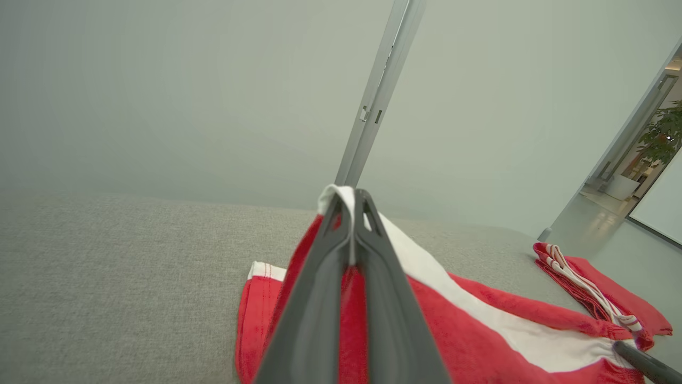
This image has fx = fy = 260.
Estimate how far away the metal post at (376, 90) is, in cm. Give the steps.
Real span ≈ 7.3 cm
Edges: (365, 87), (392, 96)
Apparent span = √((392 - 365)² + (96 - 87)²) = 28 px
Depth = focal length · real span / apparent span = 260 · 7.3 / 28 = 67.8 cm
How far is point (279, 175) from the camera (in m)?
0.66
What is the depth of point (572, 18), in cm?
67.6
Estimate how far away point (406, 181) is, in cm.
79.3
